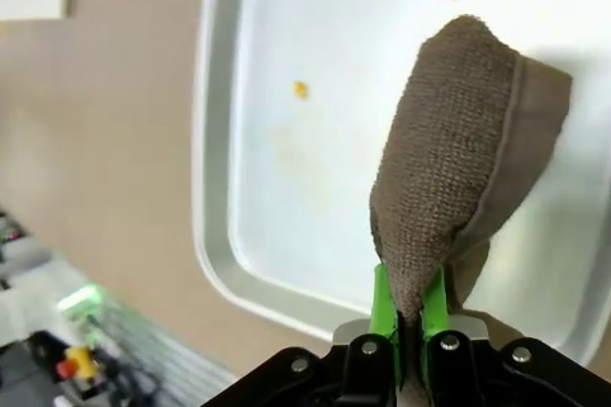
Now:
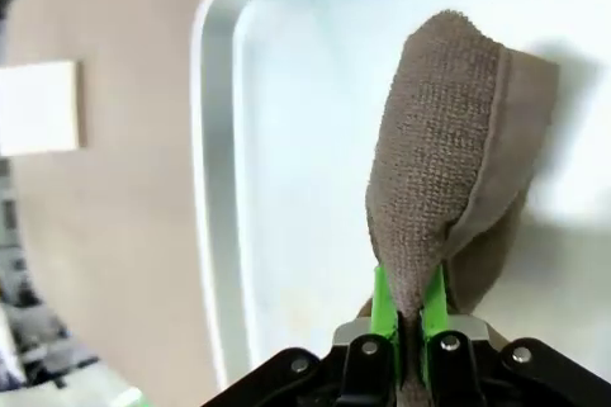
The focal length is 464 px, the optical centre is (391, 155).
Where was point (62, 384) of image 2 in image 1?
[8, 285]
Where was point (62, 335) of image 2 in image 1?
[0, 258]
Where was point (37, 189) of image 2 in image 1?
[3, 75]
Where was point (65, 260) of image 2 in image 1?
[25, 145]
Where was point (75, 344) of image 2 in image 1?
[12, 267]
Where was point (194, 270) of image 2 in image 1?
[177, 124]
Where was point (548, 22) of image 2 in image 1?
out of view
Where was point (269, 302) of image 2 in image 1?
[258, 143]
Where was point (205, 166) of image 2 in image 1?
[216, 4]
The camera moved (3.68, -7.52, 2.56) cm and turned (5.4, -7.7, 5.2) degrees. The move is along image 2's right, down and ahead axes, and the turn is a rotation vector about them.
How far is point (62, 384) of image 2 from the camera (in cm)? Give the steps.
Match in image 1: (8, 285)
Lens distortion: too large to triangulate
Depth ≈ 61.3 cm
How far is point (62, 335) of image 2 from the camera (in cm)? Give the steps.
Match in image 1: (0, 258)
Lens distortion: too large to triangulate
Depth ≈ 176.8 cm
